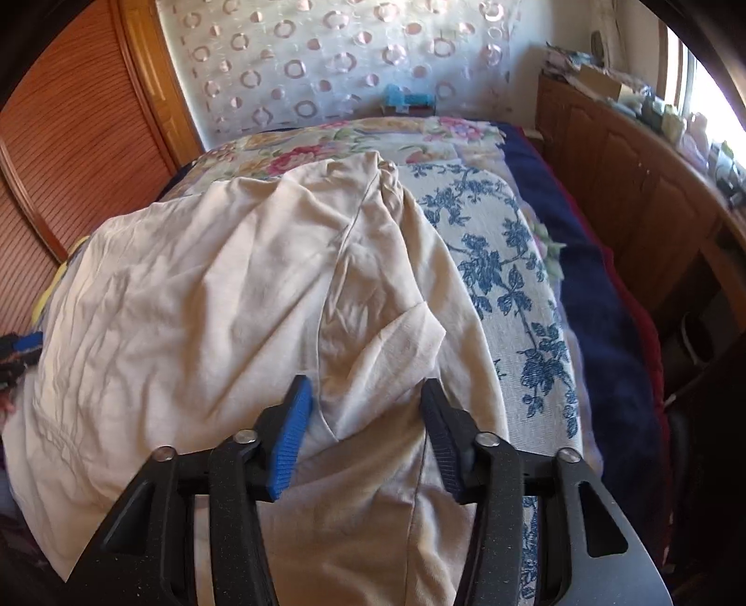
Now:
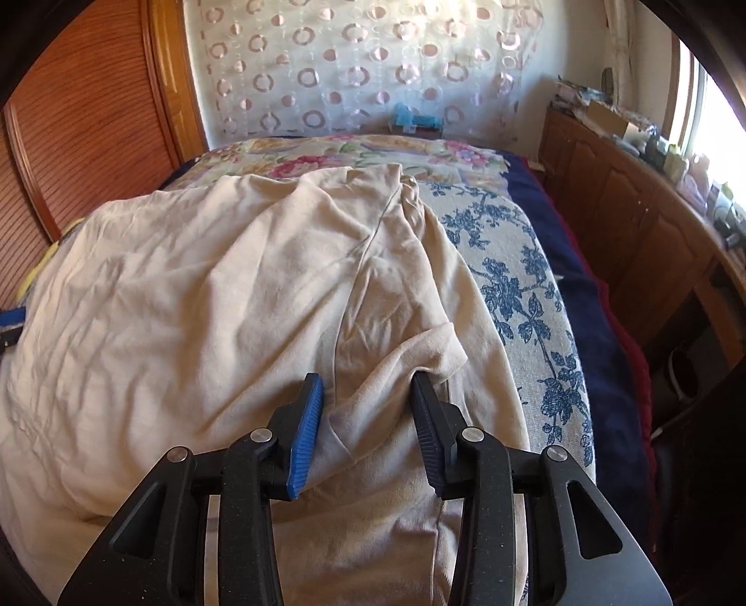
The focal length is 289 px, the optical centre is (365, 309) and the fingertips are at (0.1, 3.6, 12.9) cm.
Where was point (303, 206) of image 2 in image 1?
[284, 204]
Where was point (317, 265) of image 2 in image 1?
[299, 258]
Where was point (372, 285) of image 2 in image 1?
[351, 272]
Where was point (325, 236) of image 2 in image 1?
[306, 229]
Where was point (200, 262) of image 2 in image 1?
[197, 266]
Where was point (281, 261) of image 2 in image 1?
[267, 258]
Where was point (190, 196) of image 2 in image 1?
[186, 204]
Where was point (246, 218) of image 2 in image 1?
[236, 221]
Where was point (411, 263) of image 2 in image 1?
[387, 247]
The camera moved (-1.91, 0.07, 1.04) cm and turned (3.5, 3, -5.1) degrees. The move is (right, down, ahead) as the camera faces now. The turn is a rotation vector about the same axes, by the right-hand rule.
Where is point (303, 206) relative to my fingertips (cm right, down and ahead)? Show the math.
Match in image 1: (284, 204)
Lens distortion: small
With the camera's turn undone = (284, 204) rotated by (-3.5, -3, 5.1) degrees = (278, 215)
Parallax in x = 278 − 303 = -25 px
Pixels from centre = 278 − 365 = -87 px
Depth = (focal length × move right − pixels from centre × move ahead) / parallax = (289 × (-1.91) − (-87) × 1.04) / (-25) = (-551.99 − (-90.48)) / (-25) = -461.51 / (-25) = 18.5 cm
Right of the camera ≈ -4.3 cm
Down from the camera ≈ -7.0 cm
From the fingertips = (right, down, depth) − fingertips = (-4.3, -7.0, 18.5) − (0.1, 3.6, 12.9) = (-4.4, -10.6, 5.6) cm
Is that point where the fingertips would close? no
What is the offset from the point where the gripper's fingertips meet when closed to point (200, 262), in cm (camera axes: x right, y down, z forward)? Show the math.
Match in image 1: (197, 266)
Lens distortion: too large to triangulate
Depth by eye ≈ 16.7 cm
Right of the camera ≈ -11.0 cm
Down from the camera ≈ -3.1 cm
From the fingertips = (right, down, depth) − fingertips = (-11.0, -3.1, 16.7) − (0.1, 3.6, 12.9) = (-11.1, -6.7, 3.8) cm
Is that point where the fingertips would close? no
